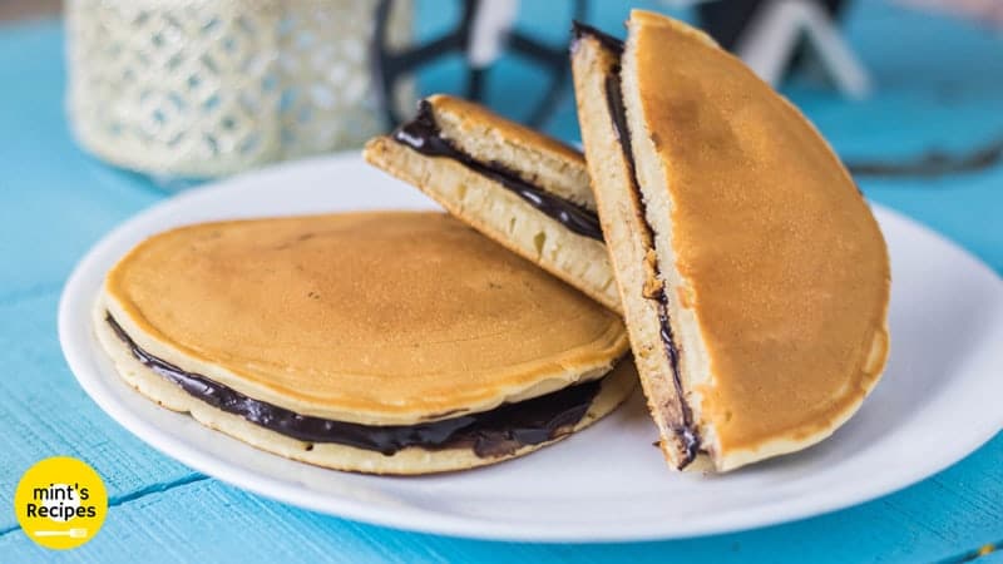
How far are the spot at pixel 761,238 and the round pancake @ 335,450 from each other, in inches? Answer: 4 inches.
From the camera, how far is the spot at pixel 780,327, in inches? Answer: 14 inches.
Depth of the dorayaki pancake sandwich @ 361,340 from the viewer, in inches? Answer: 14 inches.
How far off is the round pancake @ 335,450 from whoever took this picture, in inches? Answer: 14 inches.
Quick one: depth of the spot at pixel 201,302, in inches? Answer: 15 inches.
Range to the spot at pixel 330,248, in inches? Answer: 16 inches.
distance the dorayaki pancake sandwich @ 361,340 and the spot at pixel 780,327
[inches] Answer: 3 inches.
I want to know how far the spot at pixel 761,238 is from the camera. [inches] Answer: 14 inches.
